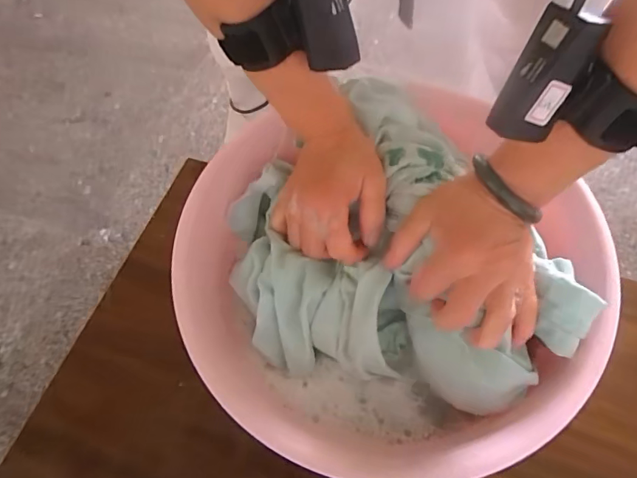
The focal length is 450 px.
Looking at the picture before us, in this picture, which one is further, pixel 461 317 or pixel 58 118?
pixel 58 118

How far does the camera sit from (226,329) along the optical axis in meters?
0.384

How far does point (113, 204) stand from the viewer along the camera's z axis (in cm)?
90.9

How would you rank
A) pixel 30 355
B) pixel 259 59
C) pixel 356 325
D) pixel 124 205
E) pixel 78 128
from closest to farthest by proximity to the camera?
pixel 259 59 → pixel 356 325 → pixel 30 355 → pixel 124 205 → pixel 78 128

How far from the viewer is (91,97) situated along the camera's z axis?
1.069 metres

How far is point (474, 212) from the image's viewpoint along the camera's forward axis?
0.321m

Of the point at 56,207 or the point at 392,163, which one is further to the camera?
the point at 56,207

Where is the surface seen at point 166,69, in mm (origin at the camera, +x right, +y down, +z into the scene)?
(-358, -399, 1072)

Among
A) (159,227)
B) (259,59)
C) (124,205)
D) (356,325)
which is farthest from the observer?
(124,205)

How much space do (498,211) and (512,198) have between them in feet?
0.043

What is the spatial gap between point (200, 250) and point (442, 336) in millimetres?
214

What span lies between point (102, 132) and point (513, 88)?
3.207ft

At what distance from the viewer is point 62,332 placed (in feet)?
2.636

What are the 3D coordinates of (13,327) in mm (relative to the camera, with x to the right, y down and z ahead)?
(-538, 157, 815)

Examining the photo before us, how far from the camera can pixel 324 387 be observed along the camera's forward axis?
0.374m

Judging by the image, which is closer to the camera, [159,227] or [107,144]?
[159,227]

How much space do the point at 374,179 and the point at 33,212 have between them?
2.713ft

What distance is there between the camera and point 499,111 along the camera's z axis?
0.830 ft

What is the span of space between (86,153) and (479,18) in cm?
82.9

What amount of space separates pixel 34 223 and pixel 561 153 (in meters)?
0.949

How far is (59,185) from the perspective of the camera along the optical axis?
94.2 centimetres

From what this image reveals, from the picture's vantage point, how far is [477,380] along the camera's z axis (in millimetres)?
316

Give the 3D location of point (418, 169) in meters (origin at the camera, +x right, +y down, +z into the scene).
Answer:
(0.082, -0.057, 0.363)
